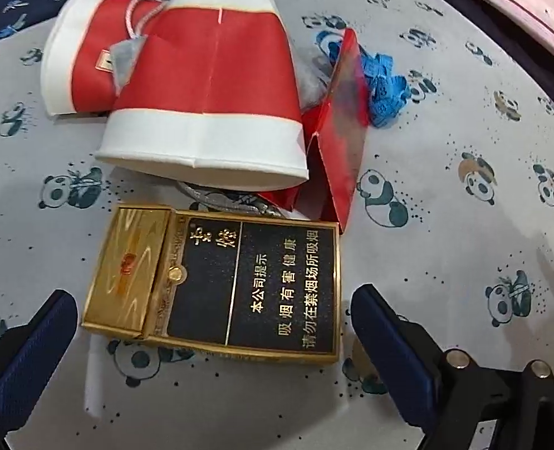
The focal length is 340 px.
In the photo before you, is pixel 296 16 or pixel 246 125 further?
pixel 296 16

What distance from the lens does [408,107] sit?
0.644 feet

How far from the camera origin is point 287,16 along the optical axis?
0.23 metres

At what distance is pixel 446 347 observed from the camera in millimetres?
130

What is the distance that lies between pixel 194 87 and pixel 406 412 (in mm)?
125

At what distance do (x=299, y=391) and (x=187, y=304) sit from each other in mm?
54

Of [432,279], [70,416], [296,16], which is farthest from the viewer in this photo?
[296,16]

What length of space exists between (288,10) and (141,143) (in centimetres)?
20.4

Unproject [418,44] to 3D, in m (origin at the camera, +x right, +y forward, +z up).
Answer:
(0.124, 0.237, 0.141)

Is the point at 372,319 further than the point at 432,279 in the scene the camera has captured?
No

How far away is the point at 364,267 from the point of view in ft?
0.47

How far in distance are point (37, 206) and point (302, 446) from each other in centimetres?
16.2

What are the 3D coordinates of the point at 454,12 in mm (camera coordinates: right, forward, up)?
(215, 296, 226)

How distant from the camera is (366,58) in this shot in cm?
18.4

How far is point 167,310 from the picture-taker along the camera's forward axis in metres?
0.12

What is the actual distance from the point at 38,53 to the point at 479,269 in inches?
13.42

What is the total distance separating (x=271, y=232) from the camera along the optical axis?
13.4cm

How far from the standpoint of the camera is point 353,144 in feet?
0.50

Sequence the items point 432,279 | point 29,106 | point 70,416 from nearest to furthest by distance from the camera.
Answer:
point 70,416 < point 432,279 < point 29,106

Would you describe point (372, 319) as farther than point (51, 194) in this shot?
No

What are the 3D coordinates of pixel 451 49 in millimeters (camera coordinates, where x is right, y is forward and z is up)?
(160, 244, 144)

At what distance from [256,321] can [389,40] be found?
0.23 metres

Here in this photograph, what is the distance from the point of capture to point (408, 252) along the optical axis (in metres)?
0.15
